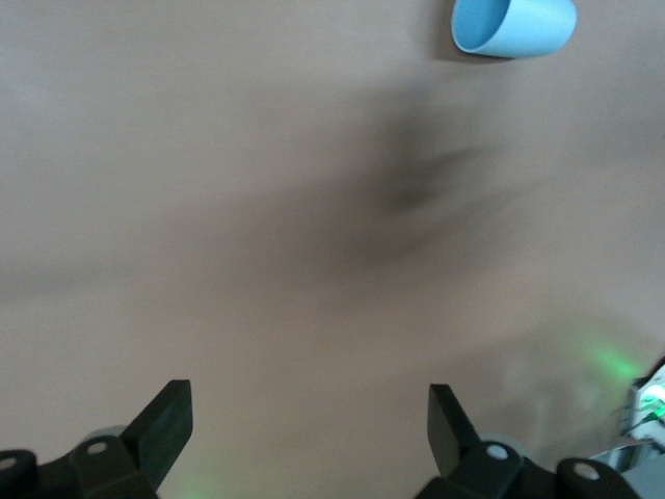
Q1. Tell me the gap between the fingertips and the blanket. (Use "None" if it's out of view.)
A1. None

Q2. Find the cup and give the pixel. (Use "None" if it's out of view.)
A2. x=513, y=26

